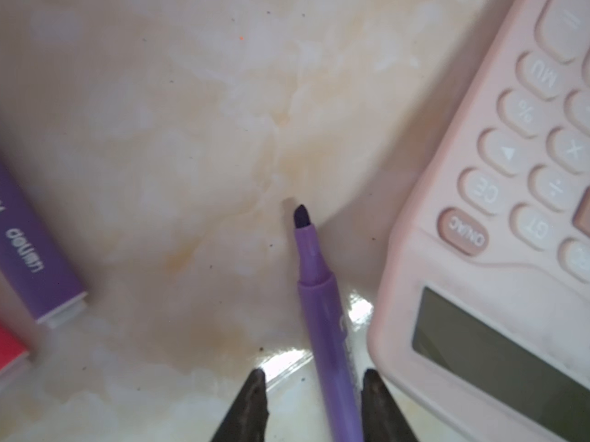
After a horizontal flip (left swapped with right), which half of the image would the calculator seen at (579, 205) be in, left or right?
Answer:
left
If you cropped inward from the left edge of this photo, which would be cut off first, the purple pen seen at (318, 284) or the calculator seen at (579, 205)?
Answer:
the purple pen
